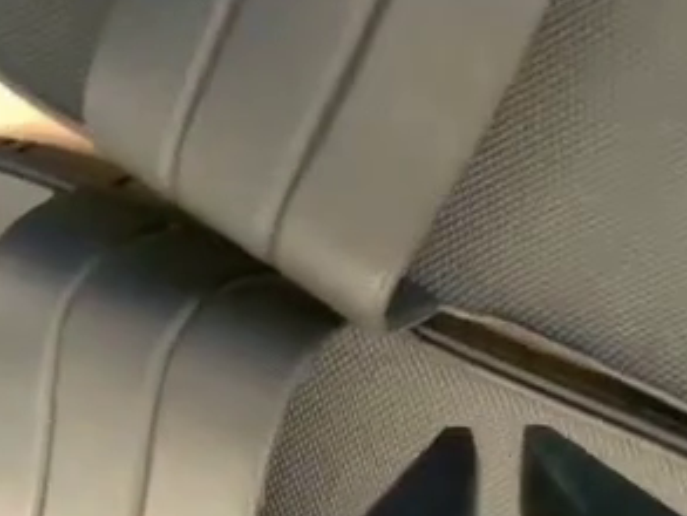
distance camera to point 505,172 (m): 0.168
point-to-point distance point 570,59–point 230,41 (m): 0.069
d(point 505,172, point 41,57) (m): 0.112
proximity winner point 52,263 vs point 362,31: point 362,31
